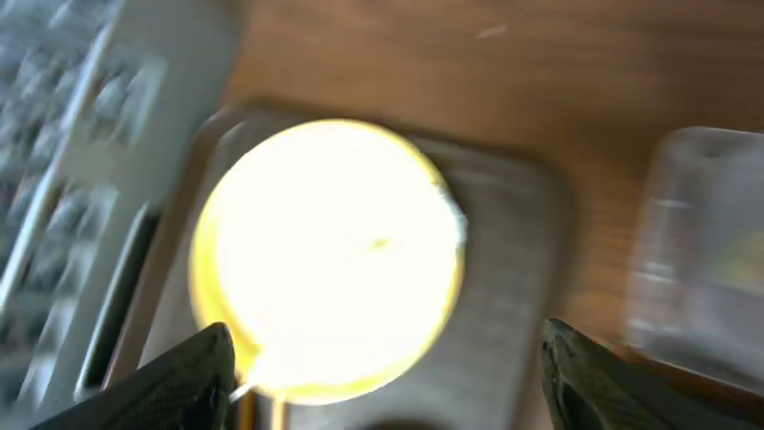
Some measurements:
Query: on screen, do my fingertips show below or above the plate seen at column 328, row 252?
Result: below
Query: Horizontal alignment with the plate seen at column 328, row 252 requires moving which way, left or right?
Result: left
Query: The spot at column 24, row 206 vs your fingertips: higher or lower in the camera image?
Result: higher
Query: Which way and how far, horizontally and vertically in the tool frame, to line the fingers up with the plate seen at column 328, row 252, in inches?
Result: left by 1.4, down by 2.8
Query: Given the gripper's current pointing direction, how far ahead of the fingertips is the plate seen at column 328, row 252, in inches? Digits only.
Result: 6.7
